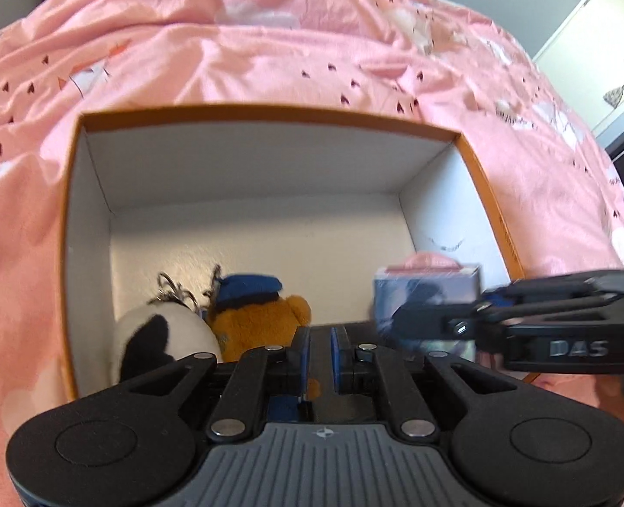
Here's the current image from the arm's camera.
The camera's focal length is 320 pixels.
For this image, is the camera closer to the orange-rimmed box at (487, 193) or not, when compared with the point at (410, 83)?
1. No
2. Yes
2
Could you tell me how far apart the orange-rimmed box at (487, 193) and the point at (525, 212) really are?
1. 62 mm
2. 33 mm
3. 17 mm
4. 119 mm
4
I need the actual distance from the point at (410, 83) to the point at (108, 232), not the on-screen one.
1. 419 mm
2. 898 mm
1
